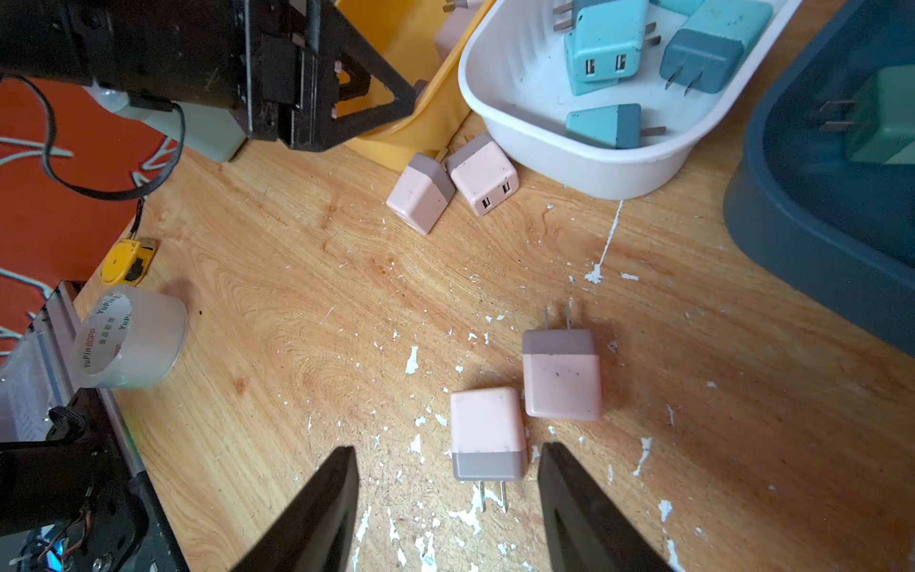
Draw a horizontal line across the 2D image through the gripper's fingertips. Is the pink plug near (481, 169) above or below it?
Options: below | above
above
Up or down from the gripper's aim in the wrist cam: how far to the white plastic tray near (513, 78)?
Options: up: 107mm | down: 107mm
up: 107mm
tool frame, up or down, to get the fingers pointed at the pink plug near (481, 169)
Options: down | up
up
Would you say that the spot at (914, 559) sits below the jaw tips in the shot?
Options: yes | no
yes
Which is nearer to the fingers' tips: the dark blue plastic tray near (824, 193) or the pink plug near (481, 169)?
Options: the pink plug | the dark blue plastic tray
the pink plug
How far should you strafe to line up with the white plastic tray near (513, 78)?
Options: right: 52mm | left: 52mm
right: 52mm
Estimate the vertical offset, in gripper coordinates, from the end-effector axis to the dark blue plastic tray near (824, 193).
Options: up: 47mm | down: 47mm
up: 47mm
